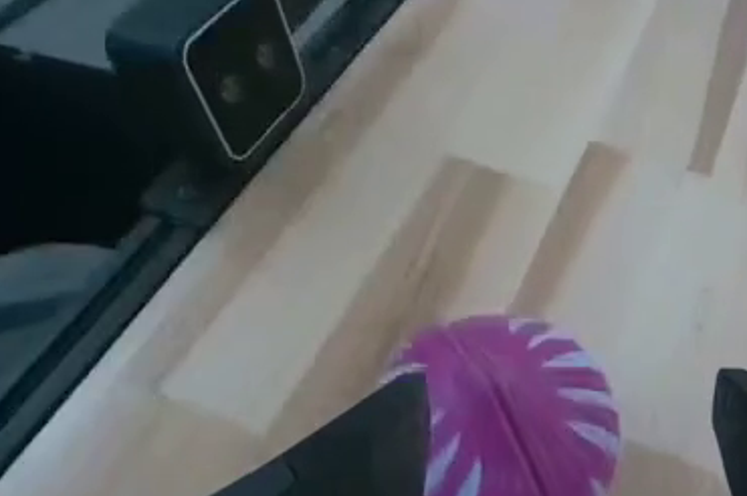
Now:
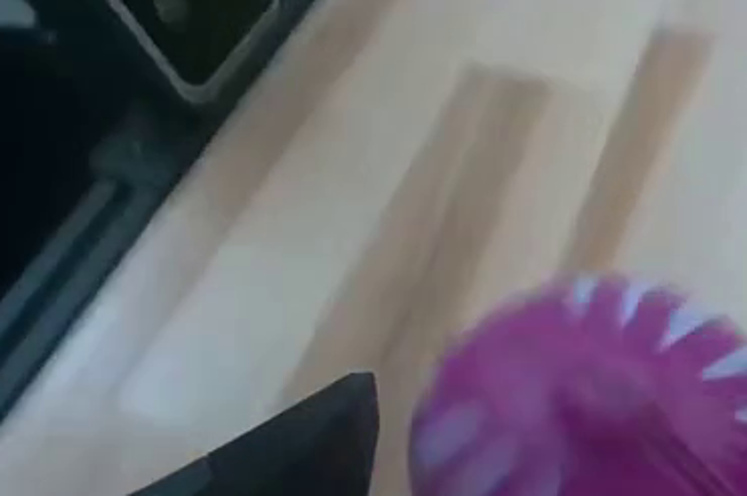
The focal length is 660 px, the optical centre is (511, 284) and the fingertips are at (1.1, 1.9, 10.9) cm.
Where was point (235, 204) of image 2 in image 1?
[260, 246]
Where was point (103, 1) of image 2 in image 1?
[192, 90]
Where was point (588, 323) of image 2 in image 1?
[512, 346]
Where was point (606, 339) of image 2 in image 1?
[520, 360]
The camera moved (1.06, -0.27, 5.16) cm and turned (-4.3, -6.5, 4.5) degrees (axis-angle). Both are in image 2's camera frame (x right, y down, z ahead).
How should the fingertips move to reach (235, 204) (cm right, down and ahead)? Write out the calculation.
Match in image 1: (260, 246)
Lens distortion: small
With the camera's turn undone = (260, 246) rotated by (4.3, 6.5, -4.5) degrees = (337, 215)
Disparity in x = 337 − 235 = 102 px
Pixels from centre = 337 − 511 = -174 px
Depth = (focal length × move right − pixels from centre × move ahead) ÷ disparity = (660 × 1.06 − (-174) × 5.16) ÷ 102 = (699.6 − (-897.84)) ÷ 102 = 1597.44 ÷ 102 = 15.7 cm
Right of the camera = (x − centre x) × depth ÷ focal length = (235 − 511) × 15.7 ÷ 660 = -6.6 cm
Down from the camera = (y − centre y) × depth ÷ focal length = (204 − 284) × 15.7 ÷ 660 = -1.9 cm
Offset = (right, down, depth) − fingertips = (-6.6, -1.9, 15.7) − (1.1, 1.9, 10.9) = (-7.7, -3.8, 4.8) cm
Would closing now pinch that exact spot? no
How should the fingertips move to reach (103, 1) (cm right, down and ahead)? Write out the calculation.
Match in image 1: (192, 90)
Lens distortion: small
With the camera's turn undone = (192, 90) rotated by (4.3, 6.5, -4.5) degrees = (258, 68)
Disparity in x = 258 − 103 = 155 px
Pixels from centre = 258 − 511 = -253 px
Depth = (focal length × move right − pixels from centre × move ahead) ÷ disparity = (660 × 1.06 − (-253) × 5.16) ÷ 155 = (699.6 − (-1305.48)) ÷ 155 = 2005.08 ÷ 155 = 12.9 cm
Right of the camera = (x − centre x) × depth ÷ focal length = (103 − 511) × 12.9 ÷ 660 = -8.0 cm
Down from the camera = (y − centre y) × depth ÷ focal length = (1 − 284) × 12.9 ÷ 660 = -5.5 cm
Offset = (right, down, depth) − fingertips = (-8.0, -5.5, 12.9) − (1.1, 1.9, 10.9) = (-9.1, -7.4, 2.0) cm
Would closing now pinch that exact spot? no
